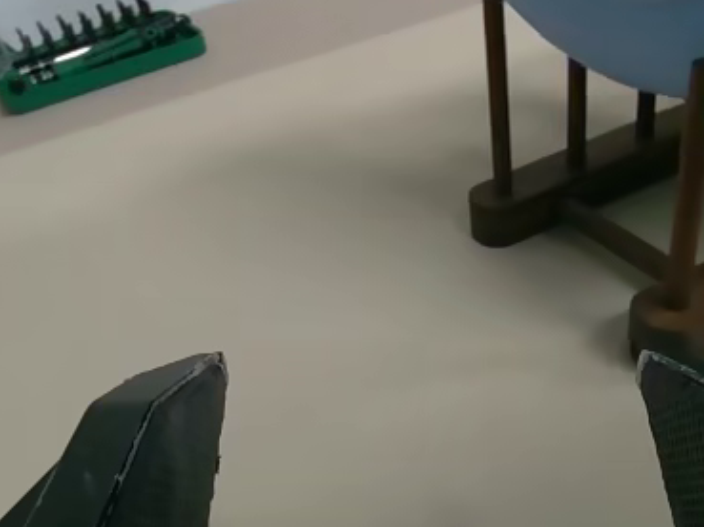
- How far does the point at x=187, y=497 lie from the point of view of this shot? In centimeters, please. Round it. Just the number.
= 8
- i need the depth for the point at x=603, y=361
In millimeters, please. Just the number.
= 233
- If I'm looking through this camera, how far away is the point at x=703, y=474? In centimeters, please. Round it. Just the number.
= 8
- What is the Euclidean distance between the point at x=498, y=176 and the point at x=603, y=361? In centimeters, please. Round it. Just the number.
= 9
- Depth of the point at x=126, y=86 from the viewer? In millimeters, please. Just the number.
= 542
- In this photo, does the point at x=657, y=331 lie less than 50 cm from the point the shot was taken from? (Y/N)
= Y.
